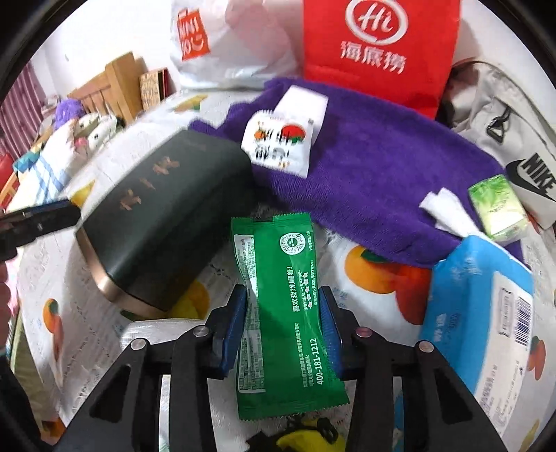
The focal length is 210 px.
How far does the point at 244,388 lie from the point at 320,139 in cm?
23.1

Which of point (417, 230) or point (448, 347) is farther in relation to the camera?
point (417, 230)

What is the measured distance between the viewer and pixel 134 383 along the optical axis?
0.043m

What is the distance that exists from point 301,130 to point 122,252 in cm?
17.3

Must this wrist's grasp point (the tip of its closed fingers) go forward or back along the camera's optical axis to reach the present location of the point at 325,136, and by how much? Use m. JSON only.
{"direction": "forward", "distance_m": 0.091}

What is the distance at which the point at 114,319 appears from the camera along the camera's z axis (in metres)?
0.125

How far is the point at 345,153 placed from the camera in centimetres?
20.5

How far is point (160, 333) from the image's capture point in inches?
3.43

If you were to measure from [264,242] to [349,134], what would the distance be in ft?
0.587

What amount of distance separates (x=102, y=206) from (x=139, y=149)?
0.187 m

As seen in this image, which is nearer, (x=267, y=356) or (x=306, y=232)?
(x=267, y=356)

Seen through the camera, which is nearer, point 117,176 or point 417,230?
point 417,230

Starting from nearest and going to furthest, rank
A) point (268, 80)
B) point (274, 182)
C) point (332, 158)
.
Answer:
point (274, 182), point (332, 158), point (268, 80)

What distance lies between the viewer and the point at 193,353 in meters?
0.063

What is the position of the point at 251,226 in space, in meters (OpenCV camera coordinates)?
(-0.021, -0.007, 0.142)

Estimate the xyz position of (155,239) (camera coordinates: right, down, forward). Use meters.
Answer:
(-0.065, 0.001, 0.096)

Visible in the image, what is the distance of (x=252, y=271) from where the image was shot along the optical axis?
0.126m

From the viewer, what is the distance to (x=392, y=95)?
0.233m

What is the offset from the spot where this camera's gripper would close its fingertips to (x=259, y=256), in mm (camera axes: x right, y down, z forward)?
(-15, -24, 2)

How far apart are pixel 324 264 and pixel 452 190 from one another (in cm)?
17.9

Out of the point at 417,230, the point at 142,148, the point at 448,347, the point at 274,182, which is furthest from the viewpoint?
the point at 142,148

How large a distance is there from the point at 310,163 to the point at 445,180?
0.161m

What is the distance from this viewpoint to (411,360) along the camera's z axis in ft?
0.199

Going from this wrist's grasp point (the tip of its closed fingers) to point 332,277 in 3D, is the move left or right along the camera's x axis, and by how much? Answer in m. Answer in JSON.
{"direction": "right", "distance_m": 0.033}

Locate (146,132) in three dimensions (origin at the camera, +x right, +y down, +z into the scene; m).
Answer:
(-0.218, -0.166, 0.263)

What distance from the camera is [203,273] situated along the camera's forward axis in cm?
14.8

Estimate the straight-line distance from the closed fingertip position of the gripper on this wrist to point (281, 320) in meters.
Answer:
0.022
